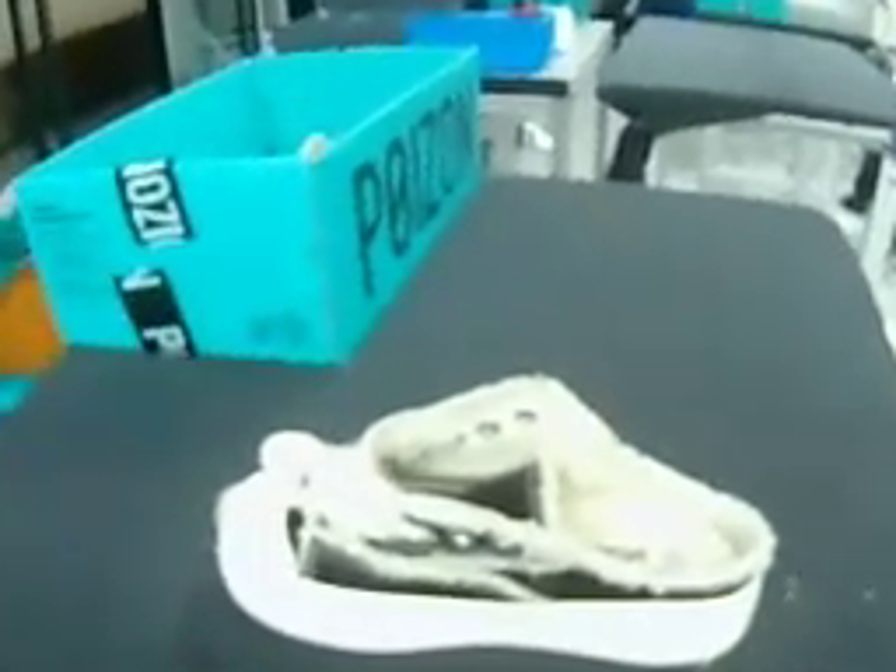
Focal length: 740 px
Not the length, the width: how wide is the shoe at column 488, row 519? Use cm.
12.1 centimeters
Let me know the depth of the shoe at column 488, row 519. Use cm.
27.1 centimeters
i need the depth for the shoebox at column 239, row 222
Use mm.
451 millimeters
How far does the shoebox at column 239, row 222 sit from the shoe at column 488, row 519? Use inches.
12.1 inches
